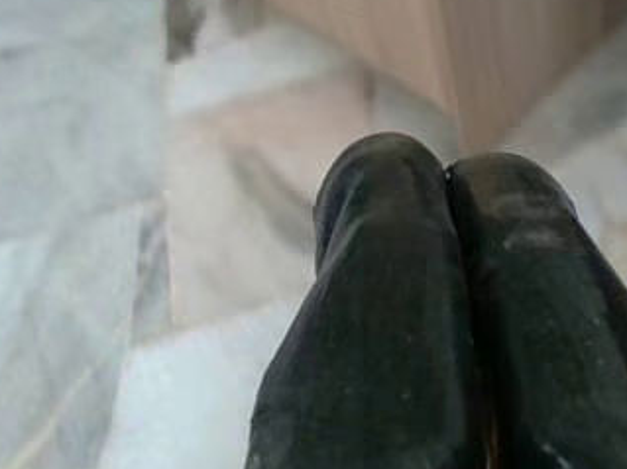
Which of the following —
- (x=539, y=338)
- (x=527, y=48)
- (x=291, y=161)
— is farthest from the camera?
(x=291, y=161)

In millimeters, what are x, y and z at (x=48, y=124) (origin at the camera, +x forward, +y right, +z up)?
(1106, -352, 150)

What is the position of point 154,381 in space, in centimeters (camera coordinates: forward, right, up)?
(87.0, -16.2, -15.0)

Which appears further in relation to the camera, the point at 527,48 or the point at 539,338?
the point at 527,48

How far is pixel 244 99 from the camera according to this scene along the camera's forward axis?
1.026 meters

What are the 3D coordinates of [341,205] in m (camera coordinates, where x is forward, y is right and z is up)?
(0.076, 0.003, 0.003)

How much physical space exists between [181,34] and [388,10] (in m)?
0.454

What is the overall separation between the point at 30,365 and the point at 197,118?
1.132ft

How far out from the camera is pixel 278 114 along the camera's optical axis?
3.273 feet

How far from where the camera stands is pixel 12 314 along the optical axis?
966mm

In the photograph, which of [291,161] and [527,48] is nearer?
[527,48]

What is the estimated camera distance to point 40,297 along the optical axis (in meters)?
0.966

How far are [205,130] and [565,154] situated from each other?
0.449 meters

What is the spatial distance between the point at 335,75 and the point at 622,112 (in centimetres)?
36.1

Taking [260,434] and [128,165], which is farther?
[128,165]

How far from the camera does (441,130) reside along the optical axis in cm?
91.9

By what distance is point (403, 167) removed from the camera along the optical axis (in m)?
0.078

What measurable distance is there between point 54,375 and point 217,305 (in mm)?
187

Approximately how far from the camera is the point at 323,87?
39.32 inches

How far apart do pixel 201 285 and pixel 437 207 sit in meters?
0.848

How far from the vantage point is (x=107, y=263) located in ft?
3.154

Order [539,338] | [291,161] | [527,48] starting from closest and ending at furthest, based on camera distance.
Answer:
[539,338] < [527,48] < [291,161]

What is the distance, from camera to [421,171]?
7.8cm
